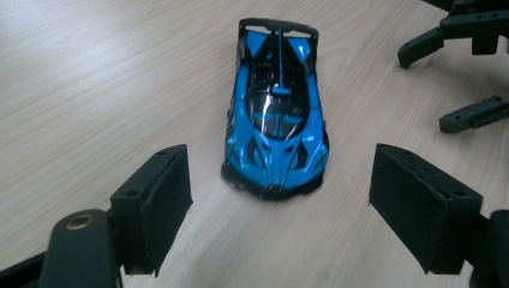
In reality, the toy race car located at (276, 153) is 6 cm wide.
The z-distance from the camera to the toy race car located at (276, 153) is 16 cm.
